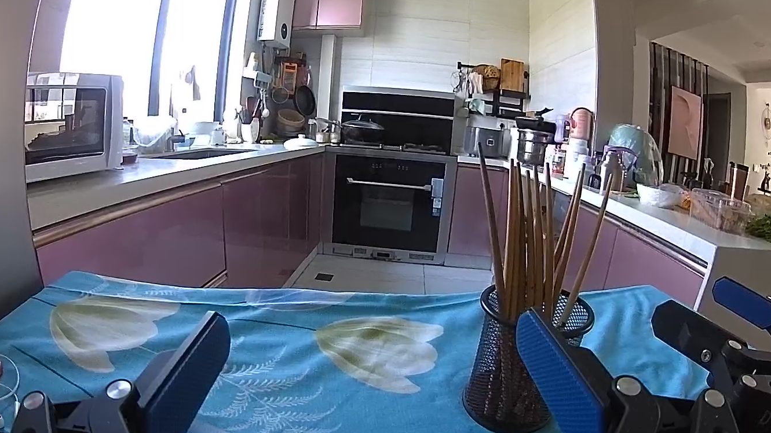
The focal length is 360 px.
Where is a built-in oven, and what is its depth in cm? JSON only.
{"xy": [393, 200], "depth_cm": 251.2}
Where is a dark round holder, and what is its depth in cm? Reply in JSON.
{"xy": [502, 398], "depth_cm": 22.7}
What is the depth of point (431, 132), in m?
2.773
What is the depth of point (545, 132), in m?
1.974
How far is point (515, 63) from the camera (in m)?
2.690
